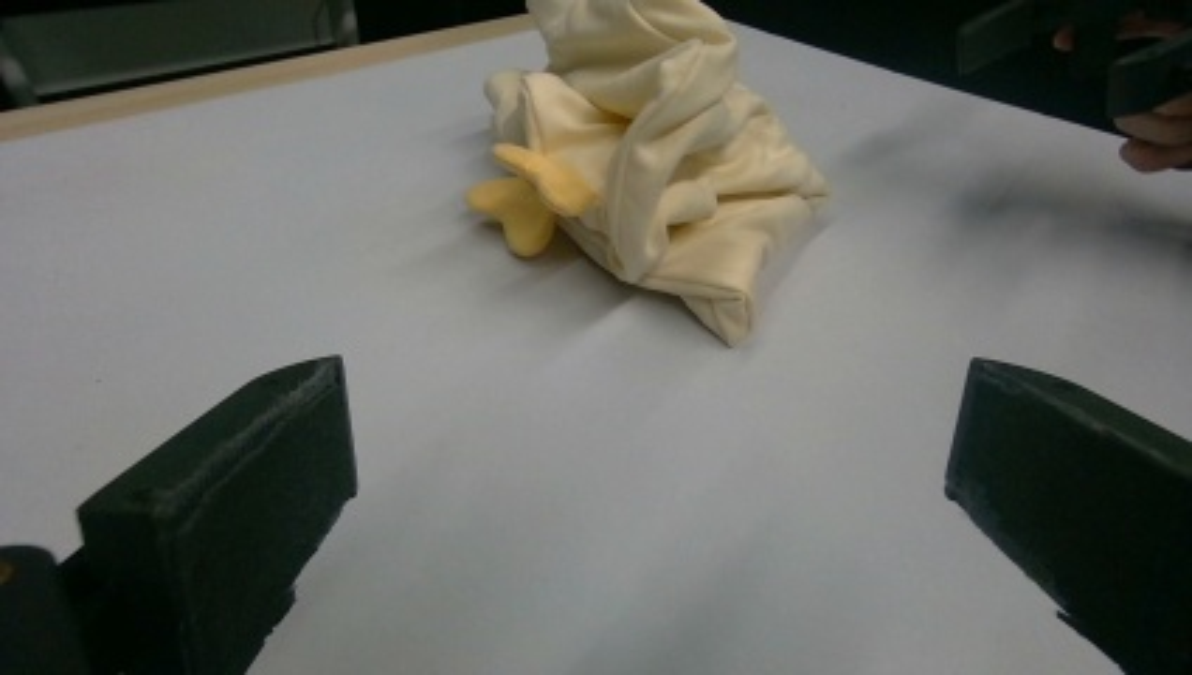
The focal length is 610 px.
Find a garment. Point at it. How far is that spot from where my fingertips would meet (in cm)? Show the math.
Where the fingertips would meet: at (647, 378), depth ≈ 11.4 cm
Garment: at (662, 156), depth ≈ 20.3 cm
Ahead = object depth - fingertip depth = 20.3 - 11.4 = 8.9 cm
Right of the fingertips ≈ 1.2 cm
Down from the fingertips ≈ -6.8 cm
Distance = √(ahead² + right² + down²) = √(8.9² + 1.2² + (-6.8)²) = 11.3 cm
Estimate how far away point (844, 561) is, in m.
0.18
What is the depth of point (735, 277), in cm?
23.3
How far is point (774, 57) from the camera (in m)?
0.53
